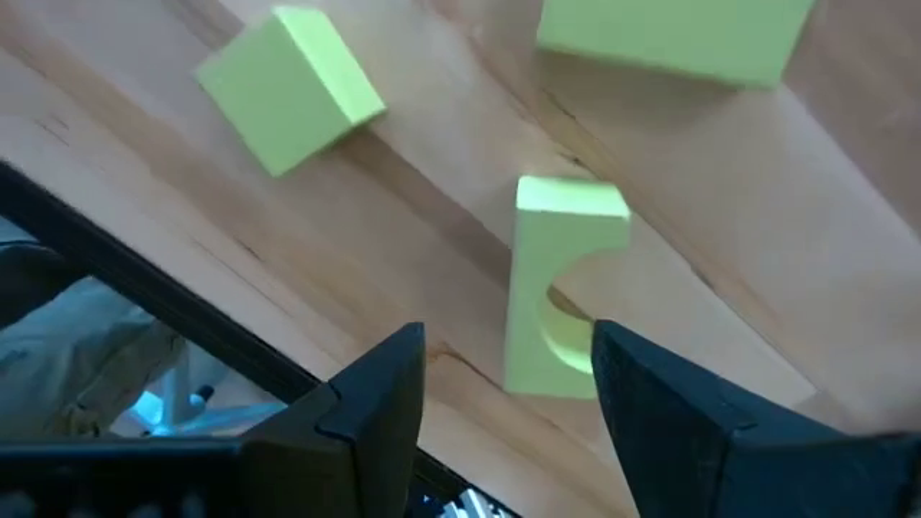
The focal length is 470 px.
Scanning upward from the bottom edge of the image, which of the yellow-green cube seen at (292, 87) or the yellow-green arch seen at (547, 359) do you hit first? the yellow-green arch
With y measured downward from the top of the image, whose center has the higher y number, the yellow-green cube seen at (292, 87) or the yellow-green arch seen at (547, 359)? the yellow-green arch
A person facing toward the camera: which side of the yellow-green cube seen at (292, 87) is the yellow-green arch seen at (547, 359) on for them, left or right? left
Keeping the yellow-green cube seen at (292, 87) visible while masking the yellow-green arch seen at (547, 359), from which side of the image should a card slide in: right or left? right
